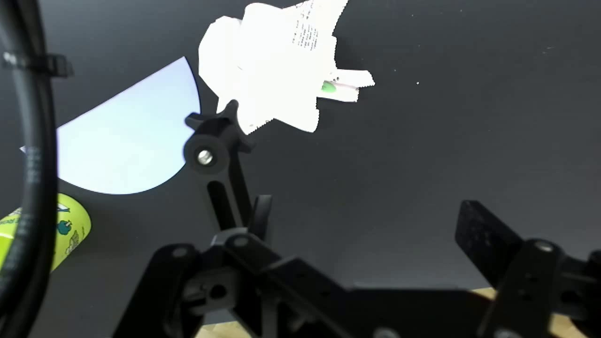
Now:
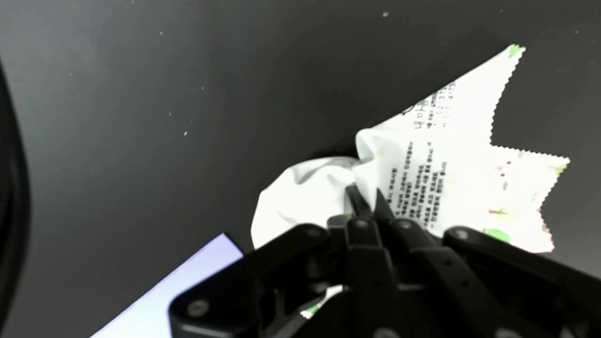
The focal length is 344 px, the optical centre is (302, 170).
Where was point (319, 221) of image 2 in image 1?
[237, 54]
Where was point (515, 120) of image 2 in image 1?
[349, 28]
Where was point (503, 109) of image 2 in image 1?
[343, 20]
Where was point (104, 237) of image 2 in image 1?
[111, 42]
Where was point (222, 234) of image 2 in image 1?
[183, 57]
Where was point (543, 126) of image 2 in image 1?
[363, 35]
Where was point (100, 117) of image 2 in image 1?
out of view
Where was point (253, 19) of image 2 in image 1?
out of view
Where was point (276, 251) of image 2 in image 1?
on the gripper
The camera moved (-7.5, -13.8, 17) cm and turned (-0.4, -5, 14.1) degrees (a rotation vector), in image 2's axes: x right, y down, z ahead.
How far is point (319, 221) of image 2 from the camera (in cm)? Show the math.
Same point in image 1: (237, 54)
Lens distortion: small
Without the rotation = (237, 54) rotated by (0.4, 5, -14.1) degrees = (241, 69)
Parallax in y = 69 − 221 = -152 px
Pixels from centre = 69 − 170 = -101 px
Depth = (focal length × move down − pixels from centre × move ahead) ÷ parallax = (344 × (-13.8) − (-101) × 17) ÷ (-152) = (-4747.2 − (-1717)) ÷ (-152) = -3030.2 ÷ (-152) = 19.9 cm
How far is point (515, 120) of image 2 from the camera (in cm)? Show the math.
Same point in image 1: (349, 28)
Lens distortion: small
Without the rotation = (349, 28) rotated by (0.4, 5, -14.1) degrees = (343, 13)
Parallax in x = 343 − 515 = -172 px
Pixels from centre = 343 − 302 = 41 px
Depth = (focal length × move right − pixels from centre × move ahead) ÷ parallax = (344 × (-7.5) − 41 × 17) ÷ (-172) = (-2580 − 697) ÷ (-172) = -3277 ÷ (-172) = 19.1 cm
